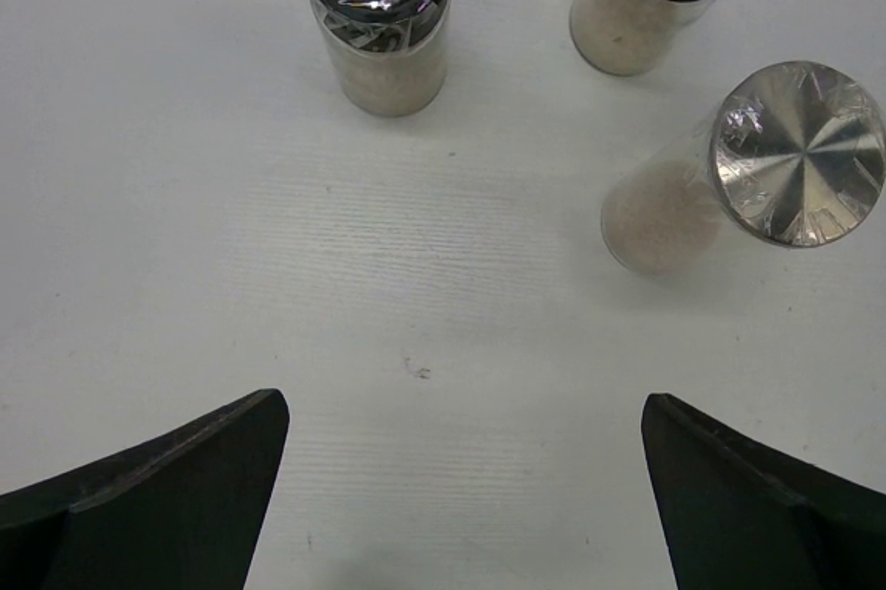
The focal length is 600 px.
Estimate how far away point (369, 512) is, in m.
0.349
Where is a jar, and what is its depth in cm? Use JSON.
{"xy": [381, 5], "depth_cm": 23.8}
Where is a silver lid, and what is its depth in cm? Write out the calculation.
Position in the image: (798, 133)
Edge pixels: (798, 62), (798, 247)
Size in the image = 247 − 62 = 185 px
True size ≈ 6.6 cm
Depth = focal length × true size / size in the image = 600 × 6.6 / 185 = 21.4 cm
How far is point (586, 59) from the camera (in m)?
0.358
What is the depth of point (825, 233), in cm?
21.5
